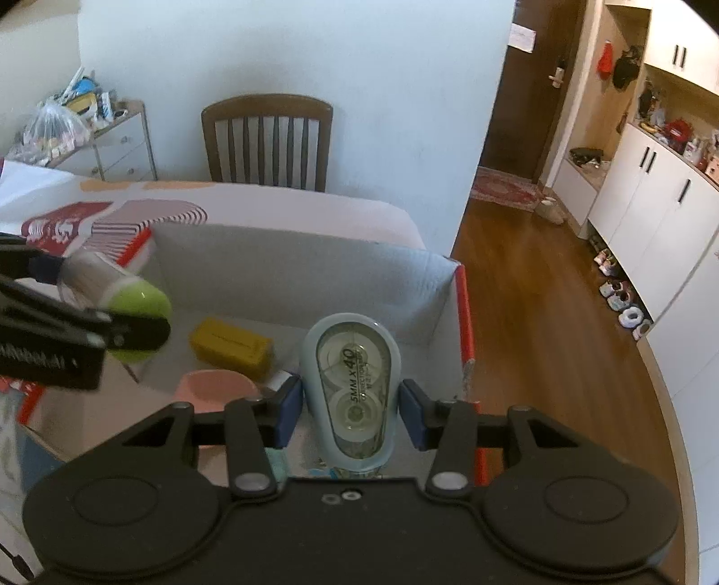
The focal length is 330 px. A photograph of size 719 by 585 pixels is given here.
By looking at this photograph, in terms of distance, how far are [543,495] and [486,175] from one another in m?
2.82

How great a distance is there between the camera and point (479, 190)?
222.8cm

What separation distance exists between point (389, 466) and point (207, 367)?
0.18 m

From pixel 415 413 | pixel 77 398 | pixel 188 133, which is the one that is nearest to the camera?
pixel 415 413

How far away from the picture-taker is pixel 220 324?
281 millimetres

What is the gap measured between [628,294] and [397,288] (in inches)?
77.47

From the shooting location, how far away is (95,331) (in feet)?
0.33

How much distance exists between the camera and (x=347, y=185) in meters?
1.19

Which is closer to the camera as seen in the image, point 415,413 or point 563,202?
point 415,413

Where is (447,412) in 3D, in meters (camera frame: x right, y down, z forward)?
(0.029, 0.032, 0.097)

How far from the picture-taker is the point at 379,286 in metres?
0.28

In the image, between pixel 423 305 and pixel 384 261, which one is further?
pixel 423 305

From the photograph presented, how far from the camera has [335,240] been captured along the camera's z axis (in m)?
0.26

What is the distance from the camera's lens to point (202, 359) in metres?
0.28

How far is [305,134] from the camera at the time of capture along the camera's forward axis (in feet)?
3.38

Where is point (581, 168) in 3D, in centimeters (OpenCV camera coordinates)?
(175.1, -106.6, 195.7)

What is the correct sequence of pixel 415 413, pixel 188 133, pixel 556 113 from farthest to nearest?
pixel 556 113 → pixel 188 133 → pixel 415 413

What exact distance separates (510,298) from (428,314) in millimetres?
1424

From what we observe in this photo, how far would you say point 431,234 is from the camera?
1.31m

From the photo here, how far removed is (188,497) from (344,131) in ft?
3.85

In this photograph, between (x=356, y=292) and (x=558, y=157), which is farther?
(x=558, y=157)

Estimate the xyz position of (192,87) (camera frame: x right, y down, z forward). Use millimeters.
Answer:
(-573, -789, 910)

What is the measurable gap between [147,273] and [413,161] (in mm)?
1042
